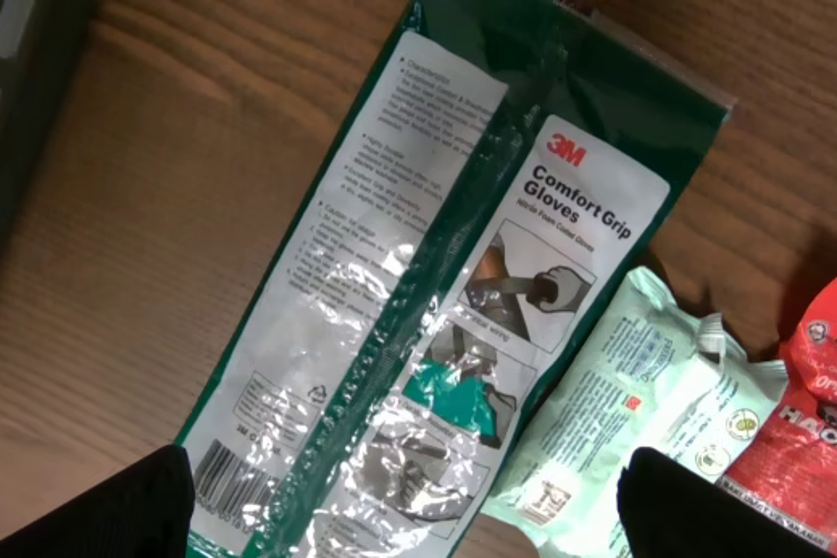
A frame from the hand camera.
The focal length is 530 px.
After going 3 inches forward, am I still short of the green glove package near 521,144?
(A) No (B) Yes
=> (B)
My fingers vs the green glove package near 521,144: how far apart, left to right?
(A) left: 1.9 inches (B) right: 1.9 inches
=> (B)
